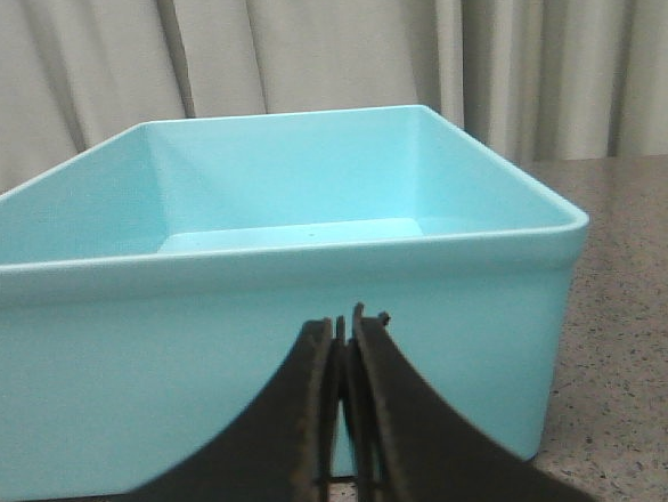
Judging from the image, how far is the box at [260, 365] from pixel [54, 108]?
[a] 35.6 cm
[b] 59.2 cm
=> [b] 59.2 cm
What distance is the box at [260, 365] from the camera at?
[a] 39.9 cm
[b] 19.8 cm
=> [b] 19.8 cm
Distance of pixel [197, 307] from the lens?
[a] 40.9 cm
[b] 8.6 cm
[c] 18.7 cm
[d] 3.9 cm
=> [c] 18.7 cm
how far away is pixel [128, 13] from the camera in this shot
[a] 61.2 cm
[b] 38.6 cm
[c] 97.2 cm
=> [a] 61.2 cm
Please compute the straight-line distance between pixel [208, 386] and pixel [128, 13].
[a] 76.9 cm
[b] 38.8 cm
[c] 54.6 cm
=> [c] 54.6 cm
Can you estimate how far pixel [197, 307] is from pixel [490, 161]?
[a] 9.0 cm
[b] 56.2 cm
[c] 16.6 cm
[d] 30.6 cm
=> [c] 16.6 cm
